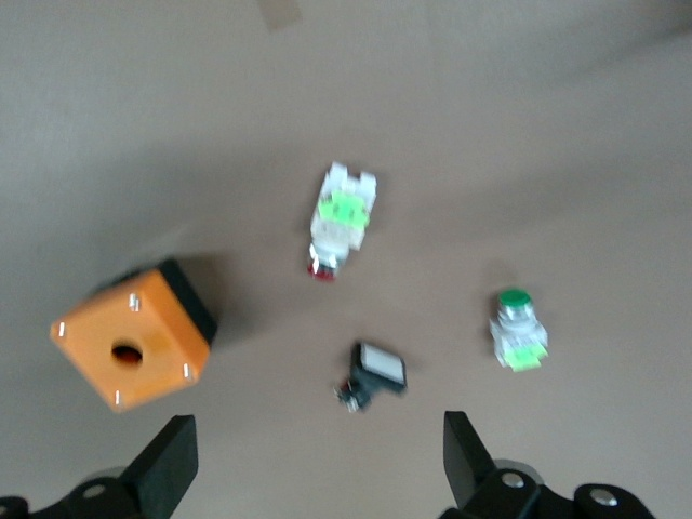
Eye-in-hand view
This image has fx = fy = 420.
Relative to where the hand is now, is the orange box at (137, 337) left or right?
left

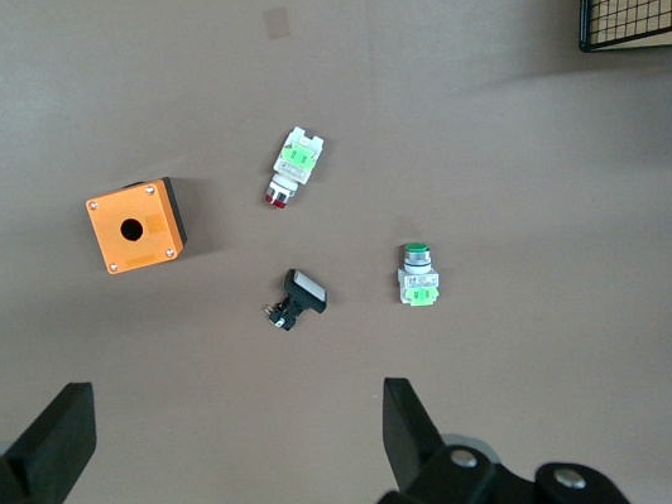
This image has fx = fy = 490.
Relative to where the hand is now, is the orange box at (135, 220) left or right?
left

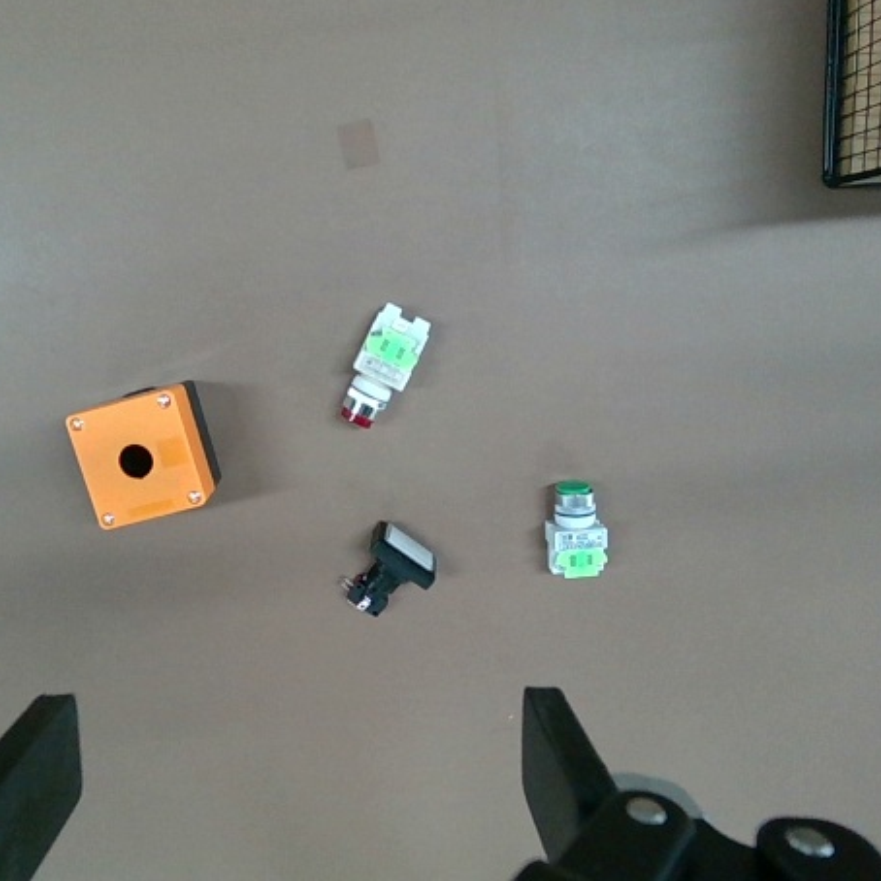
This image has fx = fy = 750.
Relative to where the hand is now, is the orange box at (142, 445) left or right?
left

